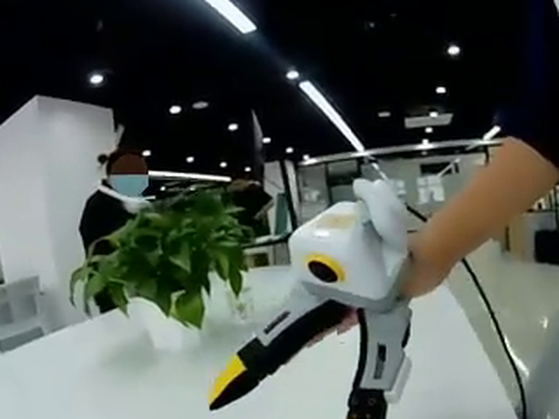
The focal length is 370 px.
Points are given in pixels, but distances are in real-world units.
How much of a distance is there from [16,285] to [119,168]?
133.5 cm

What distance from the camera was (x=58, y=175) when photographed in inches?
117.90

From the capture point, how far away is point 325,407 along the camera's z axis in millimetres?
419

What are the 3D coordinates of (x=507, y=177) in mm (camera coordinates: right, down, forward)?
(188, -36, 264)

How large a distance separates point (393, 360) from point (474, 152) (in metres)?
6.315

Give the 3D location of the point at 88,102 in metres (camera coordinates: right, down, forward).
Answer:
(-2.067, -1.302, 3.626)

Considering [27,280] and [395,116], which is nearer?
[27,280]

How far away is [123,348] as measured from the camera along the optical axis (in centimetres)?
76.9

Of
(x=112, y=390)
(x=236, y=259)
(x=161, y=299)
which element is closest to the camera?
(x=112, y=390)

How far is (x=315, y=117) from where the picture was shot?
5.613 m

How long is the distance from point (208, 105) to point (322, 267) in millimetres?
4792

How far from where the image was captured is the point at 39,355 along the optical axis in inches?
29.60

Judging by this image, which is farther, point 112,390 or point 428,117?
point 428,117

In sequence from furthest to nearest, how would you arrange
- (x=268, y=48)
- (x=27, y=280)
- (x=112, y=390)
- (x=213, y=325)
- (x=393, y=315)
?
(x=268, y=48) → (x=27, y=280) → (x=213, y=325) → (x=112, y=390) → (x=393, y=315)

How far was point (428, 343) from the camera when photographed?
58.2cm

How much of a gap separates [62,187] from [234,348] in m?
3.045

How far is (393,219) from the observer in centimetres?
22.8

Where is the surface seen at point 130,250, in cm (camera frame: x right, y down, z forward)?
(-29.6, 7.4, 68.9)

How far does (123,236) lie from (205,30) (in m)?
3.125

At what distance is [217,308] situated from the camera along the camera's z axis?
1081 millimetres

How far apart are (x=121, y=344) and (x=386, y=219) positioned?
79.2 centimetres

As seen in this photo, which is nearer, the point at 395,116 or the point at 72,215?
the point at 72,215

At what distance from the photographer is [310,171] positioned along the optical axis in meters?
6.018
